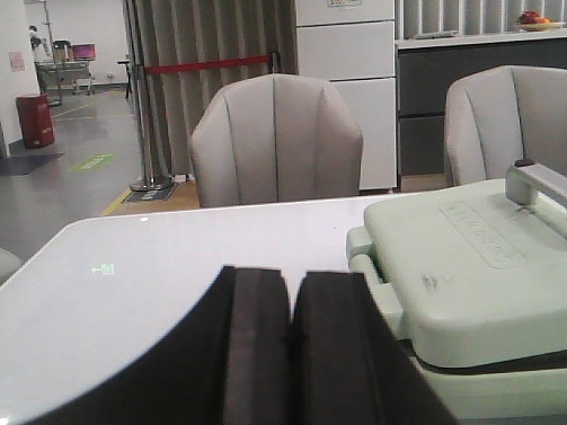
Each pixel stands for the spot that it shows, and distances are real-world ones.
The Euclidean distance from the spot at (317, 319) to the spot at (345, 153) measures 5 feet.
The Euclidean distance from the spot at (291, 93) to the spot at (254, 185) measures 1 foot.
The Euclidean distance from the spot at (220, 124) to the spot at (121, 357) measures 4 feet.
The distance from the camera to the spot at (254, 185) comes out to 5 feet.
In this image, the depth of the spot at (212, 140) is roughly 5 feet.
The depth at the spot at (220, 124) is 5 feet.
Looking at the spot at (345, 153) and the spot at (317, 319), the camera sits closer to the spot at (317, 319).
